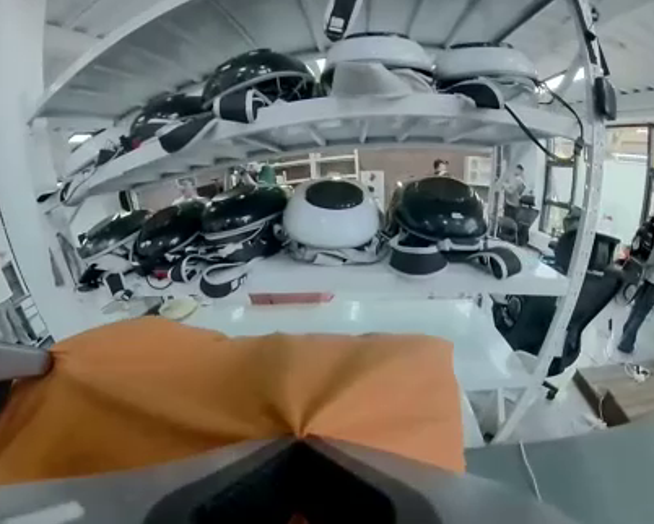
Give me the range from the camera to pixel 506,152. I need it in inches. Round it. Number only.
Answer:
37
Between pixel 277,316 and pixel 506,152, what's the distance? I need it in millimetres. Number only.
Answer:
1337
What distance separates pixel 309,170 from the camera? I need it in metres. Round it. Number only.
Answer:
5.26
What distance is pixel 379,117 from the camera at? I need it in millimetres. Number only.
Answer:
537
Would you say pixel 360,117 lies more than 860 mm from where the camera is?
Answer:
no
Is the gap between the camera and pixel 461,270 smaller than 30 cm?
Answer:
no
